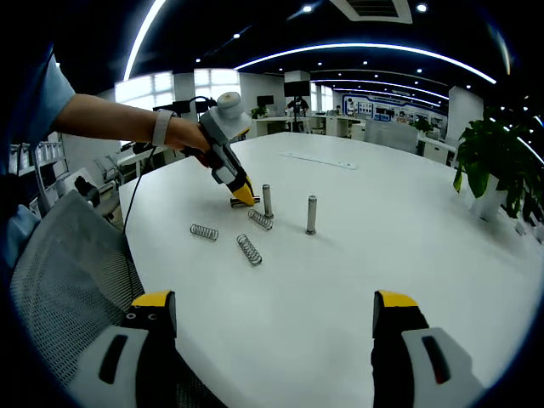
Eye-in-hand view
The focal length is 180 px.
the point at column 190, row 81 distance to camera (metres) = 3.4
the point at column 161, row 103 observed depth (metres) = 3.2
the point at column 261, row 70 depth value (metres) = 4.6
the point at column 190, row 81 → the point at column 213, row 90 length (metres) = 0.8
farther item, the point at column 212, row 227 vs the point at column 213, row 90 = point at column 213, row 90
